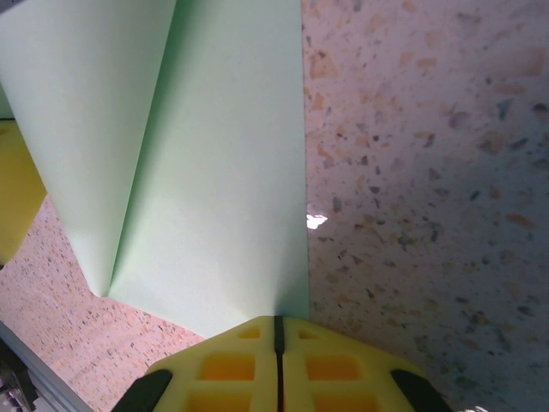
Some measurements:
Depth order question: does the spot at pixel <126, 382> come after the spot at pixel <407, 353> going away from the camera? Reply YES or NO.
YES.
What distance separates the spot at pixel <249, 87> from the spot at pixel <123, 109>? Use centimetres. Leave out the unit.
3.4
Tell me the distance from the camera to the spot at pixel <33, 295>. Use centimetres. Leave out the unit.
22.7
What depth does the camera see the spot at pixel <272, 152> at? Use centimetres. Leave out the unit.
7.4
